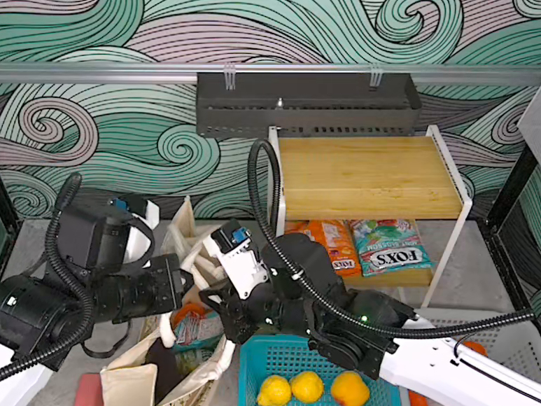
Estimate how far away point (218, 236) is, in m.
0.607
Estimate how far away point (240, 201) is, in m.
1.217
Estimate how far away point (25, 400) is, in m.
0.445
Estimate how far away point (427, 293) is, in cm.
92.5
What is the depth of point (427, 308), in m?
0.961
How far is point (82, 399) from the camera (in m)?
0.921
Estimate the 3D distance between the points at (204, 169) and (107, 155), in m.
0.220
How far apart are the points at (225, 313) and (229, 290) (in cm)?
3.7
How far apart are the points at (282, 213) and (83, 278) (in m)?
0.375
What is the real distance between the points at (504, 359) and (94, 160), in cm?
94.2
